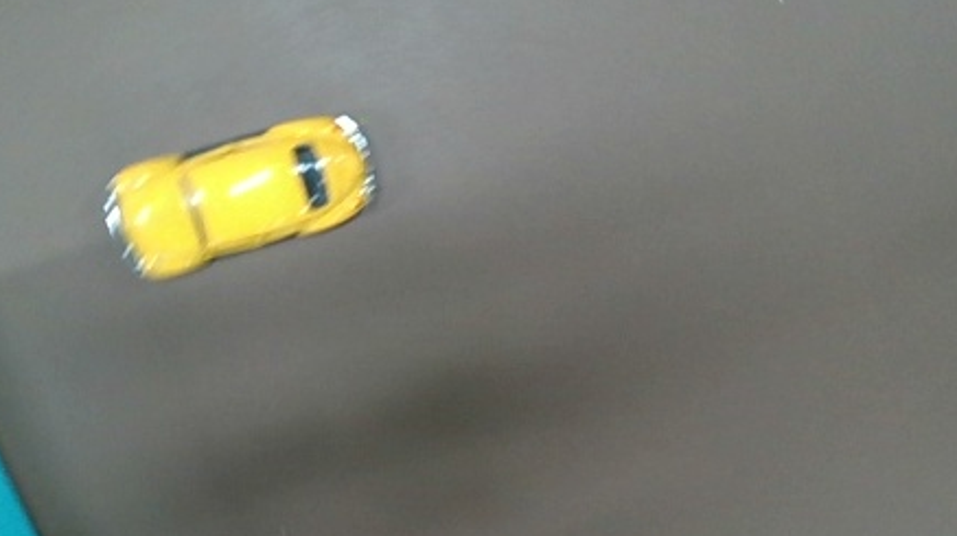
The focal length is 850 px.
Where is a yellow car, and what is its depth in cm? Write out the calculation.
Pixel: (290, 180)
Edge pixels: (226, 143), (255, 249)
Apparent size = √((255 − 226)² + (249 − 143)²) = 110 px
True size ≈ 4.5 cm
Depth = focal length × true size / apparent size = 850 × 4.5 / 110 = 34.8 cm
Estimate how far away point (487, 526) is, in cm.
42.5
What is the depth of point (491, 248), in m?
0.39
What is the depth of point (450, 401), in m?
0.41
